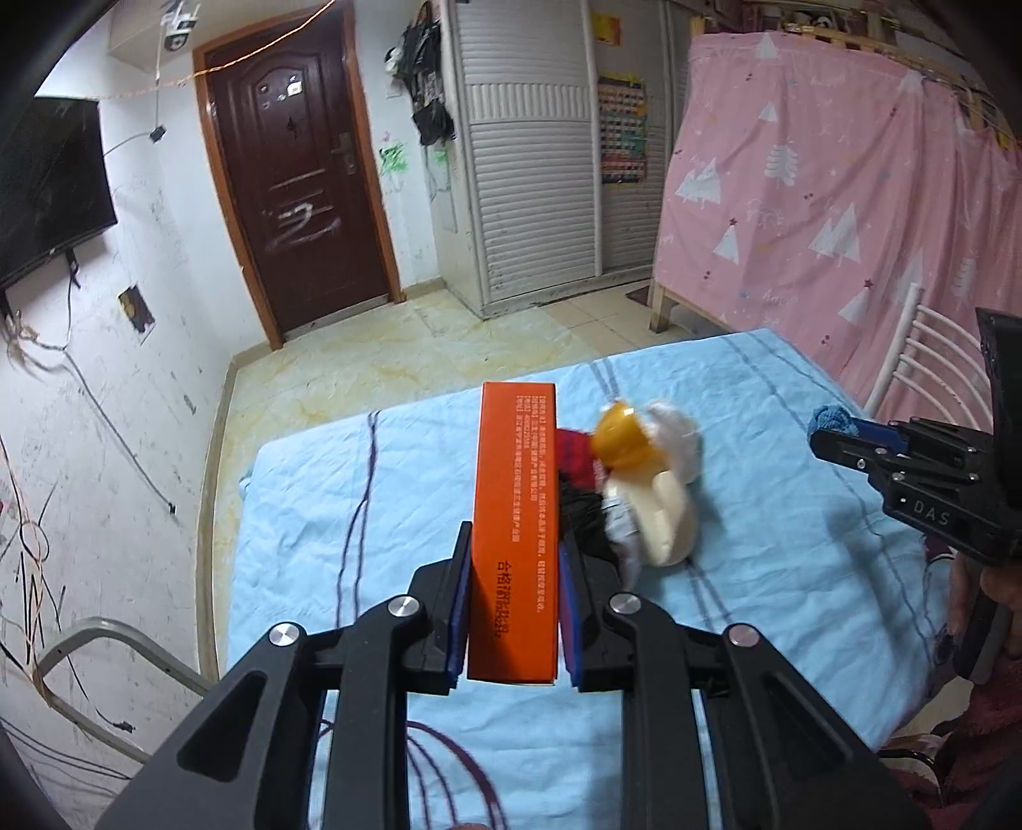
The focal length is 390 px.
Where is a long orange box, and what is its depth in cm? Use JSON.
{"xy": [512, 629], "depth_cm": 9.3}
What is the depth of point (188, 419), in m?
1.227
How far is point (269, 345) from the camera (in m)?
2.035
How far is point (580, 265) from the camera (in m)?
2.066
